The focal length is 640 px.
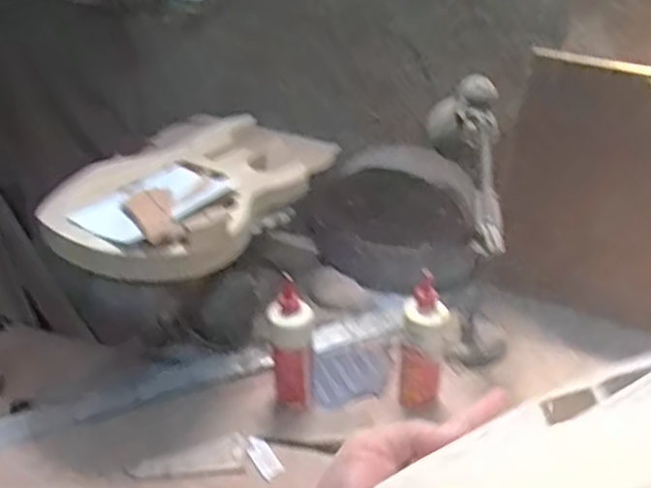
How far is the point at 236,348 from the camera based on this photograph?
1.13m

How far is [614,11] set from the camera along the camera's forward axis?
108.5cm

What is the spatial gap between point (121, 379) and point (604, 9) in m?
1.03

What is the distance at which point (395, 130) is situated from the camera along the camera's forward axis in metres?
1.38

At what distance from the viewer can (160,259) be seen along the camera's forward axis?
0.85 meters

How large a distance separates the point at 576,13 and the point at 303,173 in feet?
1.81

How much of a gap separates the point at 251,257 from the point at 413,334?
54.9 centimetres

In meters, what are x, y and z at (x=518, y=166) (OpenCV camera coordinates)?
(0.351, -0.142, 1.165)

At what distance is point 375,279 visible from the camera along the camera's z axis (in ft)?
4.72

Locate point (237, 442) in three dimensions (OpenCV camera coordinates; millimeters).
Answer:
(-131, 297, 960)

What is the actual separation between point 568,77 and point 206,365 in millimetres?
750

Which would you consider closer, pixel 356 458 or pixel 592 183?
pixel 356 458

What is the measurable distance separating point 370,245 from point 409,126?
0.27 m

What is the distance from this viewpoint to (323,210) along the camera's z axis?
4.467 ft

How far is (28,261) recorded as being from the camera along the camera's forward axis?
1.87m

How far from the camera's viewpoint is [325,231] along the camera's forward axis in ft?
4.56

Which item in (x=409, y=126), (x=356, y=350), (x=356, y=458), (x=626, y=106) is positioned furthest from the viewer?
(x=409, y=126)

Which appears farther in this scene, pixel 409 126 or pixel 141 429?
pixel 409 126

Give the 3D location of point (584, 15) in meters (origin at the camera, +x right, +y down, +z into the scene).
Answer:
(0.449, -0.395, 1.111)

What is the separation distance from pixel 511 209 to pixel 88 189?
2.489 feet

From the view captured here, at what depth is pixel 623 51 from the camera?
43.47 inches

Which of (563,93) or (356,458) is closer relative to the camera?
(356,458)

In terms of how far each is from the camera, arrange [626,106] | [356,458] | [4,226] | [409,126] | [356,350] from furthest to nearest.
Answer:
[4,226] > [409,126] > [356,350] > [626,106] > [356,458]
